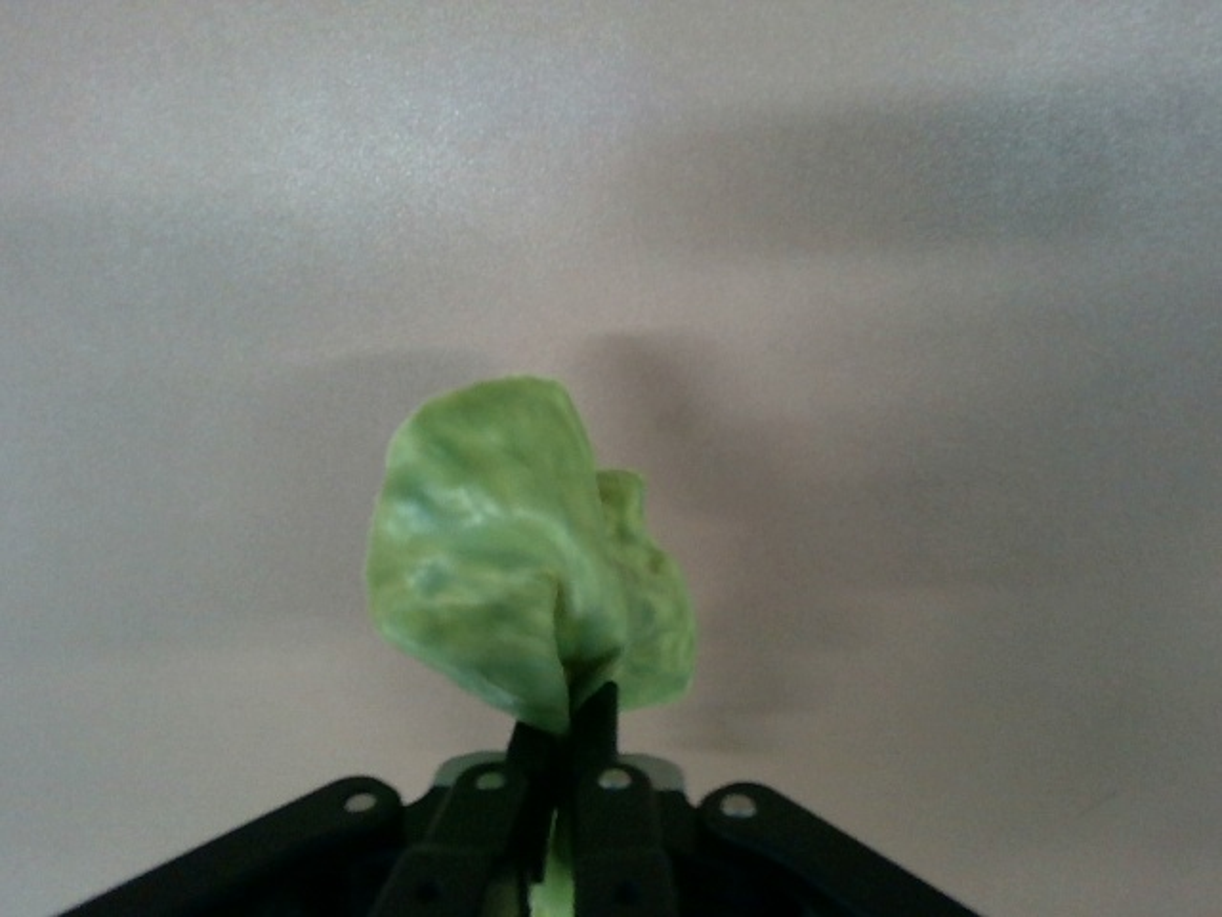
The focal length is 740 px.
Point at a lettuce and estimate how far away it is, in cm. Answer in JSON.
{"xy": [520, 564], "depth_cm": 13.8}
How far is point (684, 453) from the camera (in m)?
0.216
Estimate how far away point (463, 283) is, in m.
0.203
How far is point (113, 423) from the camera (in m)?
0.229
